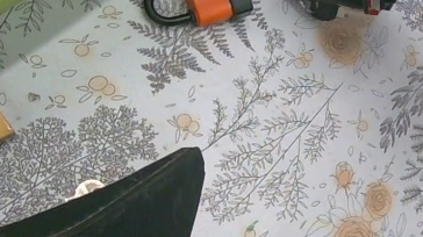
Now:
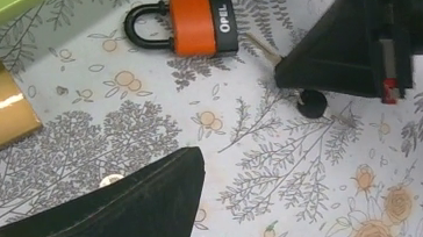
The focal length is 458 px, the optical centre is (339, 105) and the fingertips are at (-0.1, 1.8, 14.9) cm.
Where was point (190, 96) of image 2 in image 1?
[166, 98]
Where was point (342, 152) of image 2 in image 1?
[320, 151]
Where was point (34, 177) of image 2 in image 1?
[7, 185]
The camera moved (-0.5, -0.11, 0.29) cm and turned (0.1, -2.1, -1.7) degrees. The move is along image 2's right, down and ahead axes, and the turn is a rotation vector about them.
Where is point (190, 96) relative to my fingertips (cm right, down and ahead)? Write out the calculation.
Same point in image 1: (166, 98)
Lens distortion: small
Without the rotation = (166, 98) rotated by (-0.1, 2.1, 1.7) degrees = (185, 94)
Parallax in x = 185 - 190 = -5 px, too small to triangulate
Estimated depth ≈ 31.8 cm
Right of the camera = (x - centre x) · depth / focal length = (190 - 339) · 31.8 / 458 = -10.3 cm
Down from the camera = (y - centre y) · depth / focal length = (96 - 105) · 31.8 / 458 = -0.6 cm
From the fingertips = (right, down, depth) - fingertips = (-10.3, -0.6, 31.8) - (-0.1, 1.8, 14.9) = (-10.2, -2.4, 16.9) cm
Would closing now pinch that exact spot? no
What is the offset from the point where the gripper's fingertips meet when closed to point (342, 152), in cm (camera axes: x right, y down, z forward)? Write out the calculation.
Same point in image 1: (320, 151)
Lens distortion: small
Without the rotation = (320, 151) rotated by (-0.1, 2.1, 1.7) degrees = (335, 151)
Parallax in x = 335 - 342 = -7 px, too small to triangulate
Estimated depth ≈ 36.6 cm
Right of the camera = (x - centre x) · depth / focal length = (342 - 339) · 36.6 / 458 = 0.2 cm
Down from the camera = (y - centre y) · depth / focal length = (152 - 105) · 36.6 / 458 = 3.8 cm
From the fingertips = (right, down, depth) - fingertips = (0.2, 3.8, 36.6) - (-0.1, 1.8, 14.9) = (0.3, 2.0, 21.7) cm
Would closing now pinch that exact spot? no
